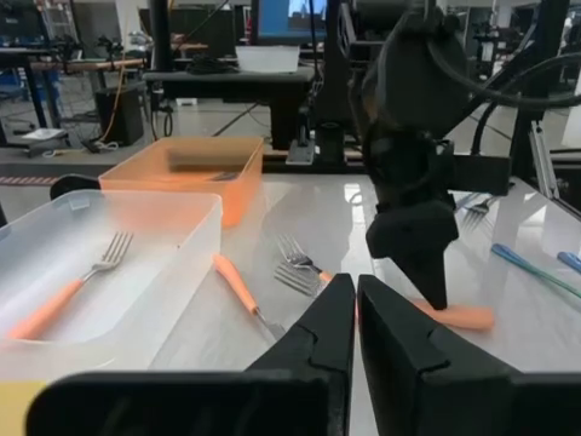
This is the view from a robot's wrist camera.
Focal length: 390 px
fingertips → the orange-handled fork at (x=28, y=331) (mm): 334
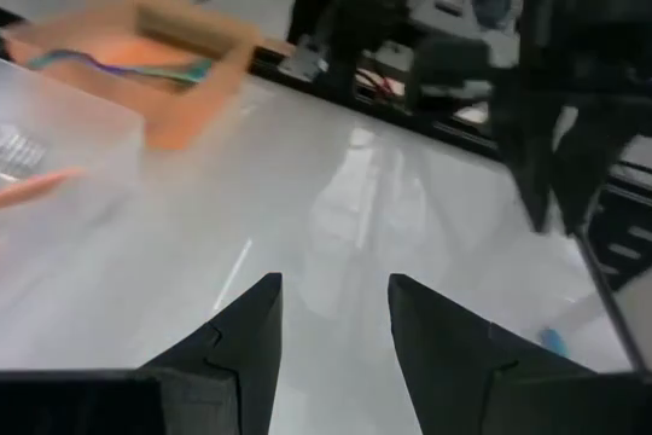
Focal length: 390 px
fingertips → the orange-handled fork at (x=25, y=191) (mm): 308
